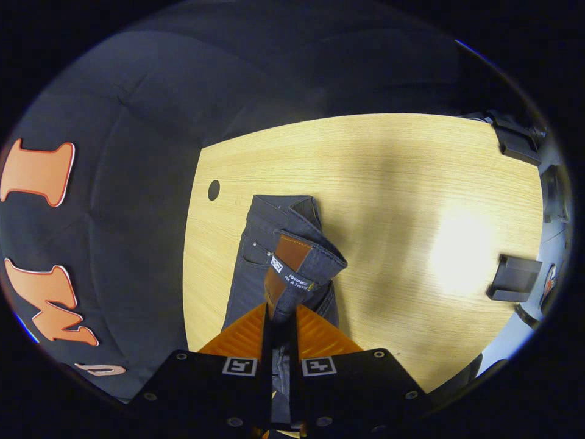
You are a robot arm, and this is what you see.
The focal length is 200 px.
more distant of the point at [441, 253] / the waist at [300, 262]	the point at [441, 253]
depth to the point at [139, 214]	39.0 centimeters
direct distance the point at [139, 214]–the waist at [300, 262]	47.9 centimeters
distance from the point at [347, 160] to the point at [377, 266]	17.5 centimeters
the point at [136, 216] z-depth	38.3 centimeters
